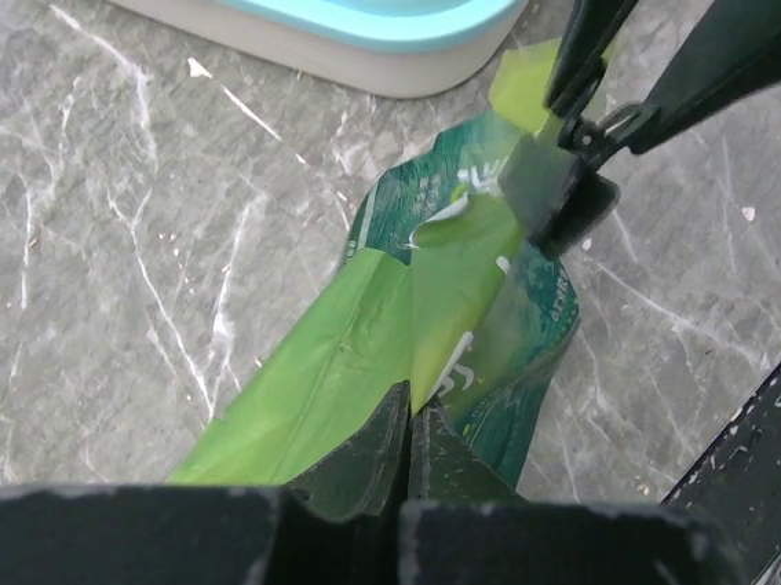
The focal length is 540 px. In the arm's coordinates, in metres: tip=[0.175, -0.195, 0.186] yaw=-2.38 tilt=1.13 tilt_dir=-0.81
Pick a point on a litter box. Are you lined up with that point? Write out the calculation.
Litter box: at (402, 48)
Spot straight below the gripper: (432, 437)
Offset right in the image ~ -0.016 m
Offset up in the image ~ 0.189 m
Image right, in the arm's axes = (cos(yaw), sin(yaw)) = (cos(-2.38), sin(-2.38)) = (-0.724, -0.690)
Image up, in the arm's axes = (-sin(yaw), cos(yaw)) = (0.690, -0.724)
Move = offset right * image right + offset up * image up = -0.016 * (-0.724, -0.690) + 0.189 * (0.690, -0.724) = (0.142, -0.126) m
New position = tip + move = (0.175, -0.195) + (0.142, -0.126) = (0.317, -0.321) m
Distance to move = sqrt(0.142**2 + (-0.126)**2) = 0.190 m
Lined up (within 0.02 m)? 0.190 >= 0.02, so no
